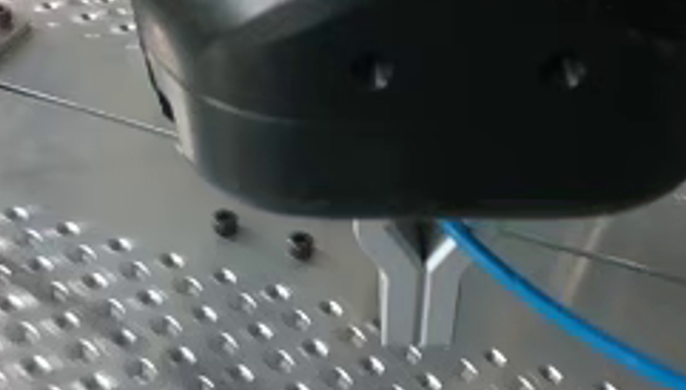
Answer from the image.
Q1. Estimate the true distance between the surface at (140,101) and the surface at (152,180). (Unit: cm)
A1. 5.4 centimetres.

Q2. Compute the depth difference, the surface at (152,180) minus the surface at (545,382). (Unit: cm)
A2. 5.3 centimetres.

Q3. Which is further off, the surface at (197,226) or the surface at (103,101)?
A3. The surface at (103,101).

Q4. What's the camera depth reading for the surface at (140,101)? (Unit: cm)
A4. 38.5 centimetres.

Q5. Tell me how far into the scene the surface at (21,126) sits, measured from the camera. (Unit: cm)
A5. 35.9 centimetres.

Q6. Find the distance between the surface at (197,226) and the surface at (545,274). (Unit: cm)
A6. 13.6 centimetres.

